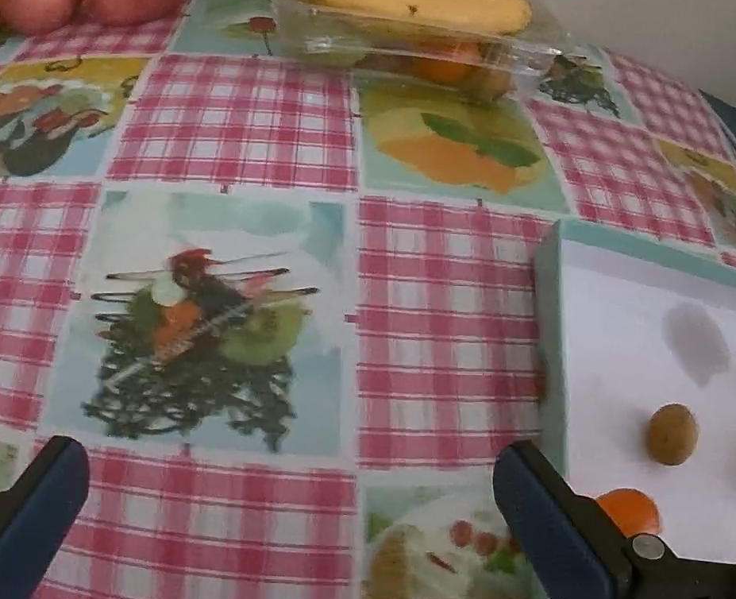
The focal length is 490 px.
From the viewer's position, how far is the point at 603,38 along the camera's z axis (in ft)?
1.259

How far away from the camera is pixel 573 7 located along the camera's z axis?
36.1cm

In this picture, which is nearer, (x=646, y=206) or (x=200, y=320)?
(x=200, y=320)

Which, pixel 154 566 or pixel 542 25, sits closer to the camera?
pixel 154 566

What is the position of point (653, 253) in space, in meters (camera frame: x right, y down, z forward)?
(0.146, -0.022, 0.215)

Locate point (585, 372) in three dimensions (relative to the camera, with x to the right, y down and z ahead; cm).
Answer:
(9.7, 3.2, 20.0)

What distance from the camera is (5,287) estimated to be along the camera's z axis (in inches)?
6.73

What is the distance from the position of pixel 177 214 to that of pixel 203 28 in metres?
0.179

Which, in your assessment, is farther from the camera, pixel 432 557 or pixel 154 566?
pixel 432 557

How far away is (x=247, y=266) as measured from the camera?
199mm

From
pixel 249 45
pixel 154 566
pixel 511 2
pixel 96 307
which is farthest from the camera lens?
pixel 249 45

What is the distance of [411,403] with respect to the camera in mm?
184

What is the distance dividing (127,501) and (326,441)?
7.5cm

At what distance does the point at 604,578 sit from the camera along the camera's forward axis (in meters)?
0.064

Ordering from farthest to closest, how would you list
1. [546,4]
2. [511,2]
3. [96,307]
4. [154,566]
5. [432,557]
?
[546,4], [511,2], [96,307], [432,557], [154,566]

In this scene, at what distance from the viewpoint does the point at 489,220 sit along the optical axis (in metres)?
0.231

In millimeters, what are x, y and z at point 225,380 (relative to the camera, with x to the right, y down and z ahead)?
(-52, 31, 174)

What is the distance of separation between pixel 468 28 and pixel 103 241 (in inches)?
8.68

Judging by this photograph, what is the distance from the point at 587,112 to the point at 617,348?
200 mm

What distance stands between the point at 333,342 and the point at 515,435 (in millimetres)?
83

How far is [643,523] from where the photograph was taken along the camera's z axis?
0.142 m

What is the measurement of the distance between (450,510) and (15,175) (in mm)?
256

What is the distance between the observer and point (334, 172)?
0.228 m
